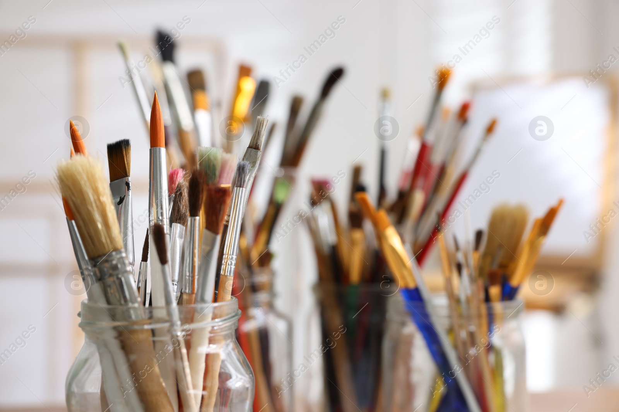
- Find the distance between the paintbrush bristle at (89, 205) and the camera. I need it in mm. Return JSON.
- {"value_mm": 336}
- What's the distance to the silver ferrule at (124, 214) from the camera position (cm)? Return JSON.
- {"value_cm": 36.5}
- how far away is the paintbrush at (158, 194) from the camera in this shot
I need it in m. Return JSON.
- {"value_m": 0.357}
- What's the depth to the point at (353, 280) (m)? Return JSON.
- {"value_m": 0.526}
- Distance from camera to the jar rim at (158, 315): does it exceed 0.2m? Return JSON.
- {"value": true}
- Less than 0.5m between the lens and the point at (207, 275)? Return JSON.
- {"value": true}
